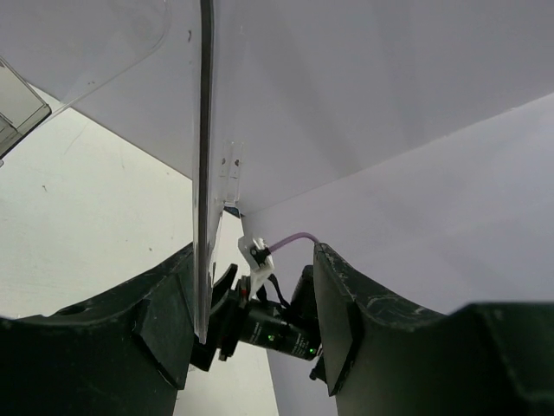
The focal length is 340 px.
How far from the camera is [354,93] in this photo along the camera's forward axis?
2.281 ft

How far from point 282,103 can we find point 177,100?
0.670 ft

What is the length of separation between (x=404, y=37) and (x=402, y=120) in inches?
9.37

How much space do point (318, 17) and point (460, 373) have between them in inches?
23.13

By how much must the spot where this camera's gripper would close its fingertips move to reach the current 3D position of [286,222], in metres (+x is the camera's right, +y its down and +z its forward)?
(0.055, 0.016, 0.876)

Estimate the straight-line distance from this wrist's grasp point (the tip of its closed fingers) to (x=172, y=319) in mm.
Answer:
57

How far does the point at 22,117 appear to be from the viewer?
0.324 meters

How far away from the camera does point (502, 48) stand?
0.659 meters

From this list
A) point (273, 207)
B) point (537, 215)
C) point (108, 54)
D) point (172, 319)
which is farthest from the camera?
point (273, 207)

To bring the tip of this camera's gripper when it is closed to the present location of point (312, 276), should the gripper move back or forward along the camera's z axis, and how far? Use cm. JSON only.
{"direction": "forward", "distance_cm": 26.6}

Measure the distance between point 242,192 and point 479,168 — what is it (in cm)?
60.7

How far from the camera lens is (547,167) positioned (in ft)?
2.488

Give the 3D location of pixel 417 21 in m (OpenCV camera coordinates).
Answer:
(0.249, -0.321, 0.569)

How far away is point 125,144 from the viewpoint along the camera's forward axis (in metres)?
0.665

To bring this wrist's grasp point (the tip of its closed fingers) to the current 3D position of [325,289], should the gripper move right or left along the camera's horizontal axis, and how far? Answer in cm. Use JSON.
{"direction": "right", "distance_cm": 2.3}

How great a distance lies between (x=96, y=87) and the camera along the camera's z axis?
552 mm

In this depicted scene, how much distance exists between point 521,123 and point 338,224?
50.6 centimetres

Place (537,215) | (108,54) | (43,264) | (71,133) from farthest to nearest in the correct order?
1. (537,215)
2. (71,133)
3. (108,54)
4. (43,264)

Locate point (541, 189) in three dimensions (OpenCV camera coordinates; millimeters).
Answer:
(605, -49, 750)

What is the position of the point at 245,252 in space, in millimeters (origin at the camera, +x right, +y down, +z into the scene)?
(-31, 51, 418)

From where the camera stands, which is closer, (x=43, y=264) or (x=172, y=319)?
(x=172, y=319)

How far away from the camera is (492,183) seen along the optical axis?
2.630ft

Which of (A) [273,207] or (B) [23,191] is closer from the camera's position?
(B) [23,191]

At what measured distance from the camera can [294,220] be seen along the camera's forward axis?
40.05 inches

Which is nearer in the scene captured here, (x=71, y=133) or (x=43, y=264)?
(x=43, y=264)

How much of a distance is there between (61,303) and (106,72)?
1.150 ft

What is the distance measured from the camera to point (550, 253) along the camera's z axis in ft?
2.326
